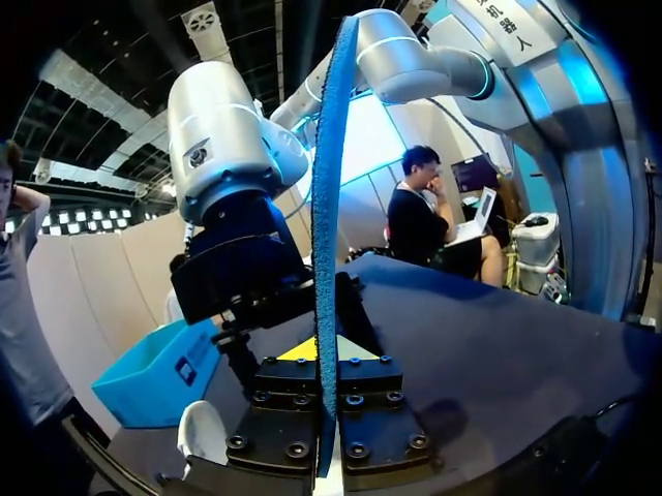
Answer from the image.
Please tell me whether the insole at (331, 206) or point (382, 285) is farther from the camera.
Point (382, 285) is the more distant one.
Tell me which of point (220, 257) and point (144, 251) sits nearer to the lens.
The closer one is point (220, 257).
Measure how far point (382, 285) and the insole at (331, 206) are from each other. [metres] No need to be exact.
~0.56 meters
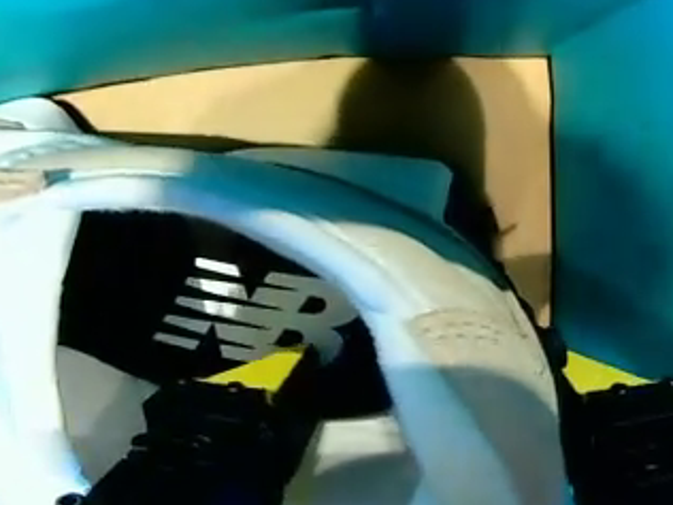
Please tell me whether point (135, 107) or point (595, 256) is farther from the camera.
Point (135, 107) is the more distant one.
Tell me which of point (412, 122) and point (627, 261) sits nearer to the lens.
The closer one is point (627, 261).
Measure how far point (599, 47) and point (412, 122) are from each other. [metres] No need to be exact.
~0.07 meters
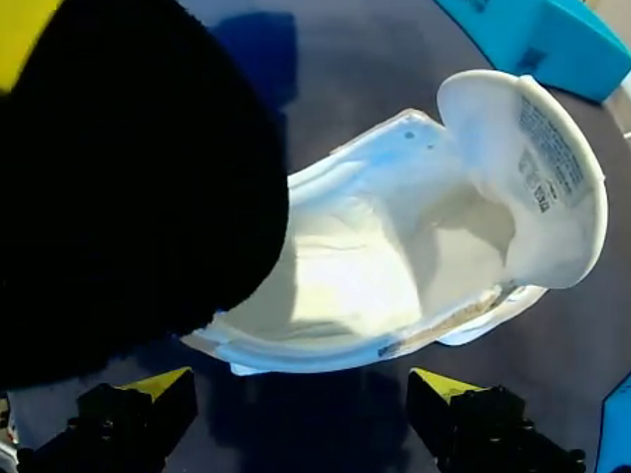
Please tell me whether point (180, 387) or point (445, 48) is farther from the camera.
Point (445, 48) is the more distant one.
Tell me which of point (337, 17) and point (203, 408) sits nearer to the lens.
The closer one is point (203, 408).
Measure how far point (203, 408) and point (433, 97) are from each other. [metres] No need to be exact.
~0.34 meters
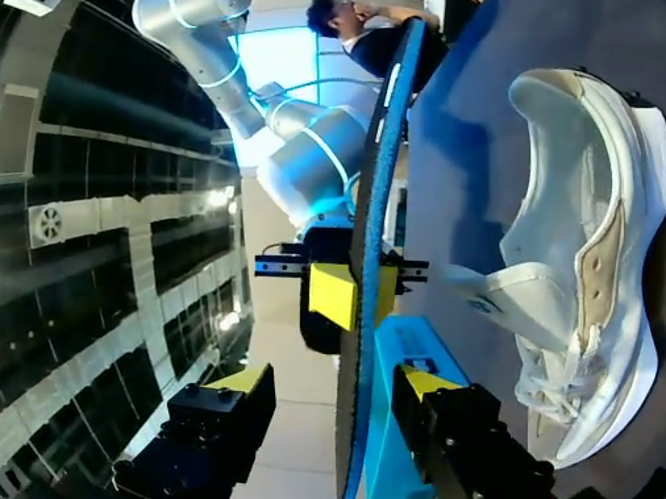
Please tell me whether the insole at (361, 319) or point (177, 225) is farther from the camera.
Point (177, 225) is the more distant one.
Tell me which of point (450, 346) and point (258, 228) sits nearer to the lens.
The closer one is point (450, 346).
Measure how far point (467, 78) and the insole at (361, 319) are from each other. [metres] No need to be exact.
~0.52 meters
